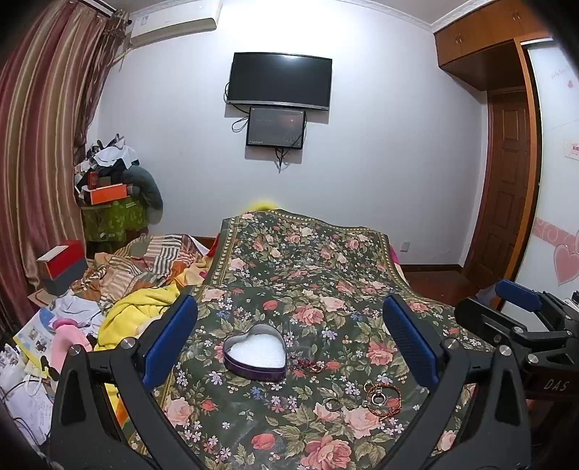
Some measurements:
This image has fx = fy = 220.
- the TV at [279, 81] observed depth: 128.2 cm
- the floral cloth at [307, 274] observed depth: 62.7 cm
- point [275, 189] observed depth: 160.1 cm
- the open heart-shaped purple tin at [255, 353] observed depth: 29.5 cm
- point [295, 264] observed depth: 74.5 cm
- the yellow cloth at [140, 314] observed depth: 40.3 cm
